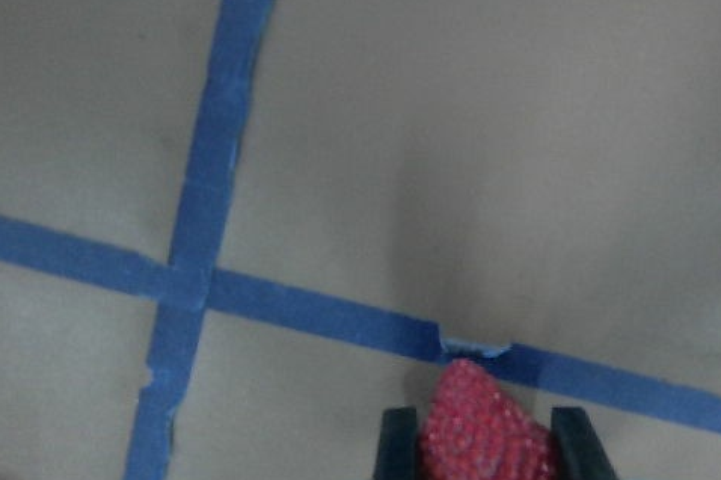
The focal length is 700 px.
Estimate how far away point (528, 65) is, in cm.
13.6
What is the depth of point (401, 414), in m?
0.156
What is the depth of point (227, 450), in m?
0.159
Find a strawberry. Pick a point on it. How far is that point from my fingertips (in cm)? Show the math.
Where the fingertips would meet: pixel (483, 452), depth ≈ 16.0 cm
Strawberry: pixel (486, 455), depth ≈ 13.2 cm
Forward = object depth - fingertip depth = 13.2 - 16.0 = -2.8 cm
Right of the fingertips ≈ -0.2 cm
Down from the fingertips ≈ -1.0 cm
Straight-line distance = √(forward² + right² + down²) = √((-2.8)² + (-0.2)² + (-1.0)²) = 3.0 cm
